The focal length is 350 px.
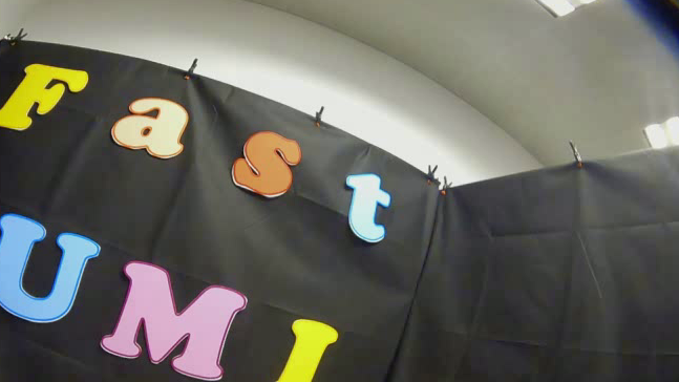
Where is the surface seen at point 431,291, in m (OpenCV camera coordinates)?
(0.373, 0.406, 1.212)

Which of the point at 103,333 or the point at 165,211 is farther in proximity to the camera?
the point at 165,211

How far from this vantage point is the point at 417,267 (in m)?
1.302

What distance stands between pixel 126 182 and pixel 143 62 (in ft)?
1.971

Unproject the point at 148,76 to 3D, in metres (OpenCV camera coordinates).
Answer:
(-0.663, -0.534, 1.063)

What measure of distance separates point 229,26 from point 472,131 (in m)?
1.822

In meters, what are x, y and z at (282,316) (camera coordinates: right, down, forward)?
(-0.159, 0.426, 0.942)

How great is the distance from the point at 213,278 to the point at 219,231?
0.538ft

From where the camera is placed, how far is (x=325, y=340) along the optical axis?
98.1 cm

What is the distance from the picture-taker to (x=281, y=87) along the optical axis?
4.980 feet

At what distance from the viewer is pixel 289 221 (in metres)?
1.103

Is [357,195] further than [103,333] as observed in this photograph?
Yes

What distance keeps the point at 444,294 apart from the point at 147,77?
1.425 meters

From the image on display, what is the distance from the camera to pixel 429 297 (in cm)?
119.7

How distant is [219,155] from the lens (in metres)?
1.073

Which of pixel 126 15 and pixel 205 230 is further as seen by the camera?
pixel 126 15

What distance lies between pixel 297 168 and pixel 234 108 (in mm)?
345

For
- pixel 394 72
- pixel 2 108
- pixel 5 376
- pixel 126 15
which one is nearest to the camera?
pixel 5 376

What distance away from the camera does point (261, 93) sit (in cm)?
141.4

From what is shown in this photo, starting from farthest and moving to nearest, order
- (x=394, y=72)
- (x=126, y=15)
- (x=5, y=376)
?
(x=394, y=72)
(x=126, y=15)
(x=5, y=376)

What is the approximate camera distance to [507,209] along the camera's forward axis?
117.7cm

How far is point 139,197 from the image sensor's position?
0.877 m

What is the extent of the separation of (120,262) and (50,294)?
0.786 ft
